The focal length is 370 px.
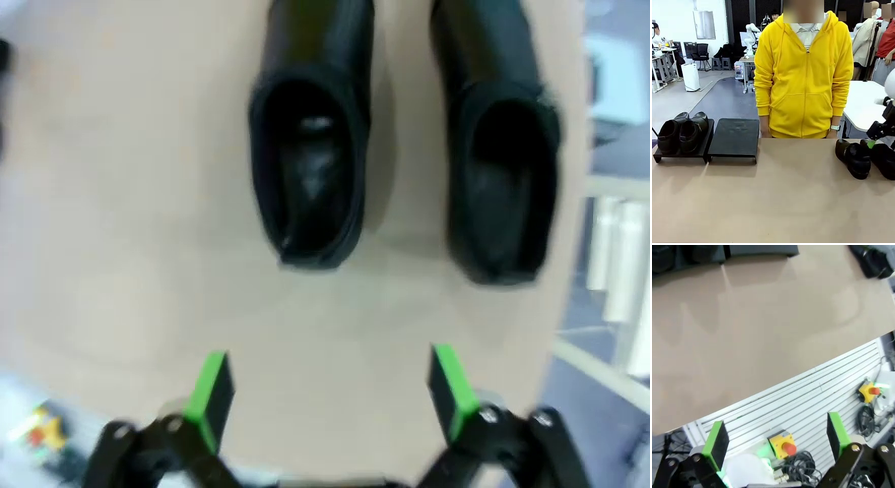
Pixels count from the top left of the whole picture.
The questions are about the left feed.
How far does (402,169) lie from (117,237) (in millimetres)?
286

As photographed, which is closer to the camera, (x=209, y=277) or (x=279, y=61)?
(x=279, y=61)

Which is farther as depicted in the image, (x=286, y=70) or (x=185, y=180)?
(x=185, y=180)

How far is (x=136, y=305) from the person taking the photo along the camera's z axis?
13.93 inches

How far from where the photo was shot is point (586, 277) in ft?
3.535

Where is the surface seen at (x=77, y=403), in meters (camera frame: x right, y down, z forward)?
(-0.358, 0.220, 0.417)

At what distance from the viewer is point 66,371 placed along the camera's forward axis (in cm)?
40.5

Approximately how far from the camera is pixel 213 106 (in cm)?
29.6

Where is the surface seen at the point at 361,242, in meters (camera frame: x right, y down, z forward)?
(0.029, -0.007, 0.303)

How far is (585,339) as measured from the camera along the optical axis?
1169 mm

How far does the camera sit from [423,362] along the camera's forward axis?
0.319 metres

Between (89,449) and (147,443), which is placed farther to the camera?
(89,449)

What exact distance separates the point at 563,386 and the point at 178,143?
1.588m

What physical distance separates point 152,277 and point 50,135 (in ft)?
0.717

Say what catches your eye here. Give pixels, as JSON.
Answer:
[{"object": "shoes", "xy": [310, 151]}]

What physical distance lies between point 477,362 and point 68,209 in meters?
0.455

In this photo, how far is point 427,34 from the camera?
0.258 meters

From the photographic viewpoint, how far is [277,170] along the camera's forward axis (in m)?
0.231
